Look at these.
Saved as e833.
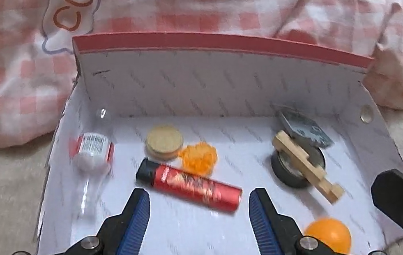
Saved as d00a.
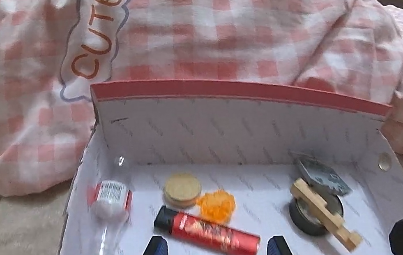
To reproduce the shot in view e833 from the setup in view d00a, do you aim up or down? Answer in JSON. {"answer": "down"}
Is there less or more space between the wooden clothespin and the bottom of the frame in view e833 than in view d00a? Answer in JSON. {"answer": "more"}
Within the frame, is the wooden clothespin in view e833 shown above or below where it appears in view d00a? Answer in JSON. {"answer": "above"}
